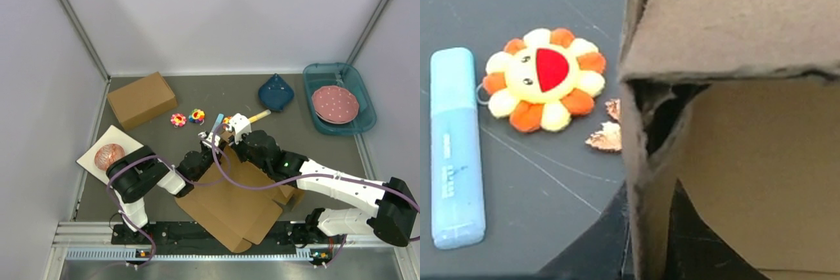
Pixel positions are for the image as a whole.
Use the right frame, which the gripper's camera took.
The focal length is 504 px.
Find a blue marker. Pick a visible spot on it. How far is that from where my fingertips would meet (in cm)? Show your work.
Where the fingertips would meet: pixel (651, 190), depth ≈ 14.9 cm
Blue marker: pixel (455, 148), depth ≈ 24.7 cm
Forward = object depth - fingertip depth = 24.7 - 14.9 = 9.8 cm
Right of the fingertips ≈ -9.6 cm
Down from the fingertips ≈ -0.8 cm
Distance = √(forward² + right² + down²) = √(9.8² + (-9.6)² + (-0.8)²) = 13.7 cm
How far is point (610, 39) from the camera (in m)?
0.315
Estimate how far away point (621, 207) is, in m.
0.117
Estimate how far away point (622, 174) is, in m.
0.254
